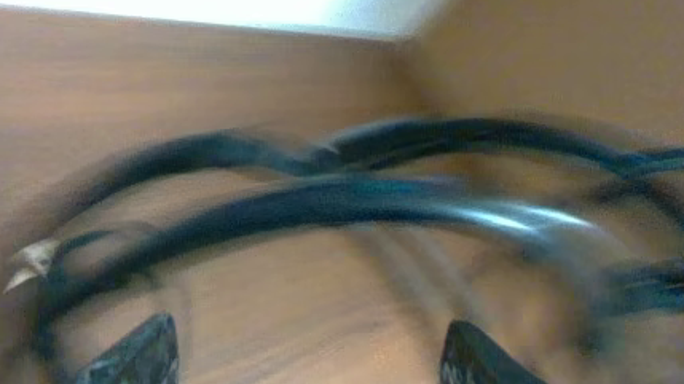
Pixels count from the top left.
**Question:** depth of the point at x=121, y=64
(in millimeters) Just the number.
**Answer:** 515

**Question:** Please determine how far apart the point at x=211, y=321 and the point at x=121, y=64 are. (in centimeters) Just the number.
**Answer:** 28.1

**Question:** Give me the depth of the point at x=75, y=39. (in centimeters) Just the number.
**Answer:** 49.7

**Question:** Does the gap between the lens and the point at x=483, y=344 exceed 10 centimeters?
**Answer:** nope

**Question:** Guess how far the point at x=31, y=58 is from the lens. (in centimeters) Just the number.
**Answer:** 45.3

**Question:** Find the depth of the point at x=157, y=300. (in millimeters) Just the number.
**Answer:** 403

